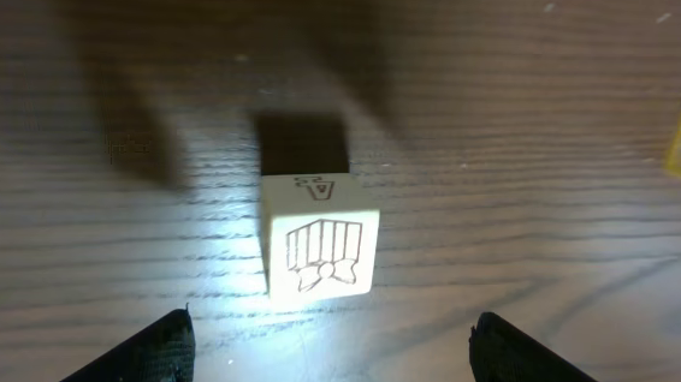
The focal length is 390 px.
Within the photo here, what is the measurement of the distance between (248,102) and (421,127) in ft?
0.192

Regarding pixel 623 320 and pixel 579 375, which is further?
pixel 623 320

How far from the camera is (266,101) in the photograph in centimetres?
11.7

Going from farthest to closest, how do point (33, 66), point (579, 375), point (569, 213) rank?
point (569, 213)
point (33, 66)
point (579, 375)

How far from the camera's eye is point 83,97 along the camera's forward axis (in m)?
0.103

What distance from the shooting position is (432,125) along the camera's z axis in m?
0.136

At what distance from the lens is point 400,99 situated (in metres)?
0.129

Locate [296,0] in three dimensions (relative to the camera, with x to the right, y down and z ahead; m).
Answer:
(-0.012, -0.053, 0.109)

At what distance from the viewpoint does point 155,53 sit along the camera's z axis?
0.104m

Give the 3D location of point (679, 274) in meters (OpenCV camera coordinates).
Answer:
(0.184, 0.045, 0.213)

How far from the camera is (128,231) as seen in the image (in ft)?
0.394

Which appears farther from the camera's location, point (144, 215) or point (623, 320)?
point (623, 320)

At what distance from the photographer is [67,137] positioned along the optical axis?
0.347ft

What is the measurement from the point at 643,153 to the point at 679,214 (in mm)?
51

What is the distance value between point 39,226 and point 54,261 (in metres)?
0.012

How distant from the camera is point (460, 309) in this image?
0.575 ft

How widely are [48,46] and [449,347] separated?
188 mm

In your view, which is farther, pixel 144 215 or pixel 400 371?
pixel 400 371

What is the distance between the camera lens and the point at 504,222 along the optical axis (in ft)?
0.533

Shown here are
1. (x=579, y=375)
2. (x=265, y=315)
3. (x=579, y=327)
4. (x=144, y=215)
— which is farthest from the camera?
(x=579, y=327)

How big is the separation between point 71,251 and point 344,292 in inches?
3.34

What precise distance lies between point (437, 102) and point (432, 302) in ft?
0.282

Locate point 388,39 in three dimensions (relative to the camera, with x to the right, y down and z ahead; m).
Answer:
(0.015, -0.047, 0.120)
